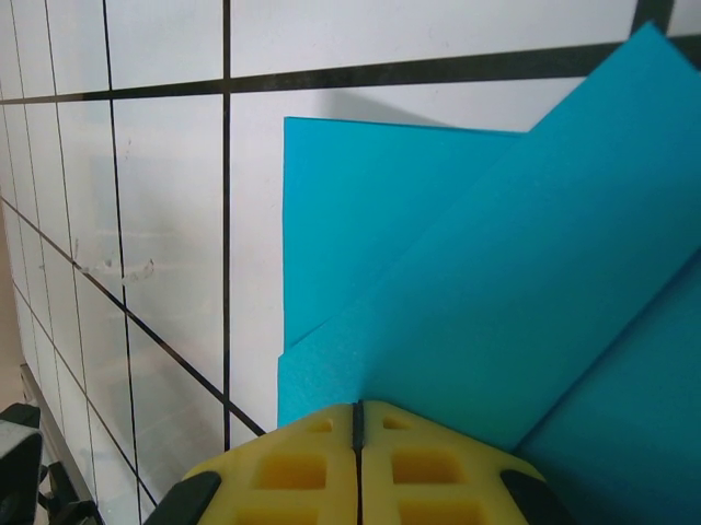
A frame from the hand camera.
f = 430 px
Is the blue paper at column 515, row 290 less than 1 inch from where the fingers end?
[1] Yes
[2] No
[2]
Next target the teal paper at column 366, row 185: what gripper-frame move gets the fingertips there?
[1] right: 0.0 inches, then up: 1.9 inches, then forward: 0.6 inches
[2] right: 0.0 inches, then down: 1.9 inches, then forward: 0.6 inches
[1]
